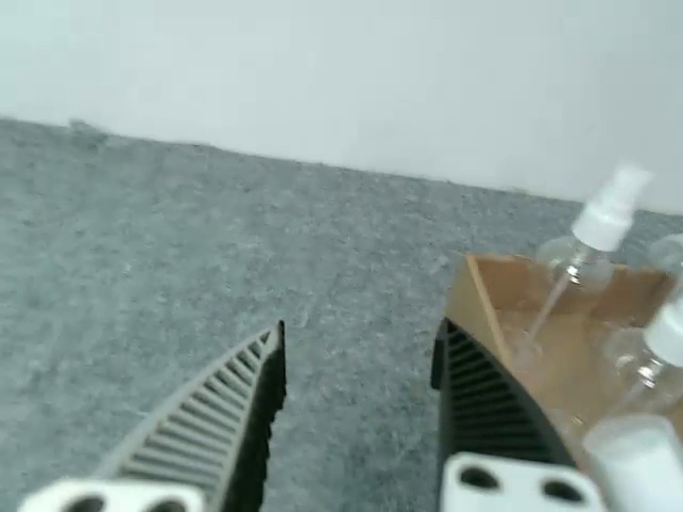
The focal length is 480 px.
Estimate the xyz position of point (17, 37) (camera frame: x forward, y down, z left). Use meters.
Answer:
(0.368, -0.168, 0.248)

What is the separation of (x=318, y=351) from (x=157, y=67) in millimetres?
261

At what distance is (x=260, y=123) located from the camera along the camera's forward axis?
418mm

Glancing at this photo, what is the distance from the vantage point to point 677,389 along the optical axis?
216 mm

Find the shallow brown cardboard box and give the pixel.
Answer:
(480,289)

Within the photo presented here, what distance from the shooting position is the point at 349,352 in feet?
1.002

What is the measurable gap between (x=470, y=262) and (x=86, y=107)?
339 mm

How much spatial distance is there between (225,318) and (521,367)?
0.638 ft

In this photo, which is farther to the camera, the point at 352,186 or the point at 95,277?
the point at 352,186

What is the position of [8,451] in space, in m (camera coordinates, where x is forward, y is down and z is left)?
(0.237, 0.096, 0.164)

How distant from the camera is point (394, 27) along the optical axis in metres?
0.362

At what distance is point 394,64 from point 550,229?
7.64 inches

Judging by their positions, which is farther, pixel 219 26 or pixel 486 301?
pixel 219 26

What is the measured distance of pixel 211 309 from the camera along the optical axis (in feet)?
1.025

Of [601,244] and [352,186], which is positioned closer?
[601,244]

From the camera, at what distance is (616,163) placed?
1.458 ft

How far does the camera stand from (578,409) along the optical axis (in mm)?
300

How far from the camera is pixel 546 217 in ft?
1.418
